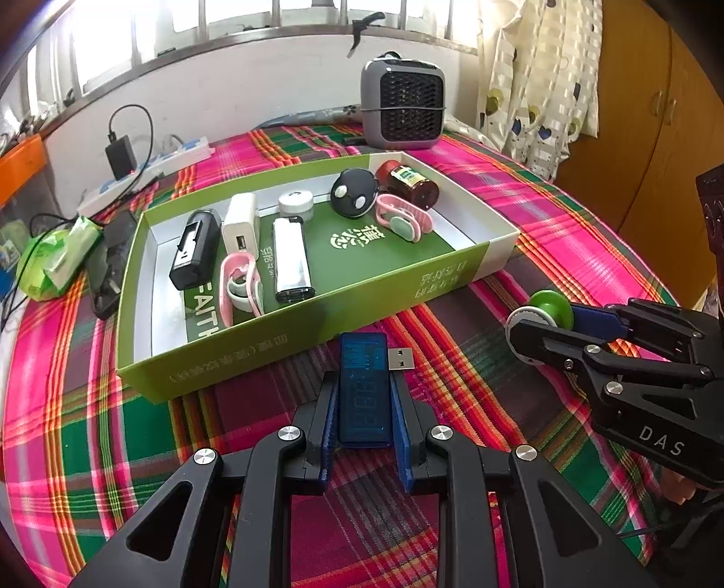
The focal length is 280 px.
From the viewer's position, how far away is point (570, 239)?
0.224m

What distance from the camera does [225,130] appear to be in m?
0.416

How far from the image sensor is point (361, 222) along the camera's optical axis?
20.9 centimetres

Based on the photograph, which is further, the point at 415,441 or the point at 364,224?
the point at 364,224

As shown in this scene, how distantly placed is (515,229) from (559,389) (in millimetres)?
108

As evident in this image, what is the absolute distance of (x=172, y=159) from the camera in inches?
12.17

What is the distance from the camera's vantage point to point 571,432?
0.110 metres

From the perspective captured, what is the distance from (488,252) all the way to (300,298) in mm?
115

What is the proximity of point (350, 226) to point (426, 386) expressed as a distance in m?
0.131

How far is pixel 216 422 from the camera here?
4.55 inches

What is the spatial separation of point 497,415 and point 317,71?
61.6cm

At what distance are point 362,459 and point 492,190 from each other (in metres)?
0.297

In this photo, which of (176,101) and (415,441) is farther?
(176,101)

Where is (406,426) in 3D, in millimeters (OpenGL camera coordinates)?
(14, -38, -83)

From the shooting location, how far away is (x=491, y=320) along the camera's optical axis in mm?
159

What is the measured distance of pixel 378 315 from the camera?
0.147 m

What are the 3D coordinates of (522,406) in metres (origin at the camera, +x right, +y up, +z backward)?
(0.085, -0.052, -0.123)

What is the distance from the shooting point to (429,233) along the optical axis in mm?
207

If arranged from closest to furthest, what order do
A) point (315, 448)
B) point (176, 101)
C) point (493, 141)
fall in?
point (315, 448) < point (176, 101) < point (493, 141)

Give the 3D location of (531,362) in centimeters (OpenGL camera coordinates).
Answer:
(9.1, -3.0, -12.8)

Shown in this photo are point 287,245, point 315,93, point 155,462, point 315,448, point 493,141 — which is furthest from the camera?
point 493,141

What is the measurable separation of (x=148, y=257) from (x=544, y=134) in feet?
3.255

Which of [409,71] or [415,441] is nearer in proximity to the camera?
[415,441]
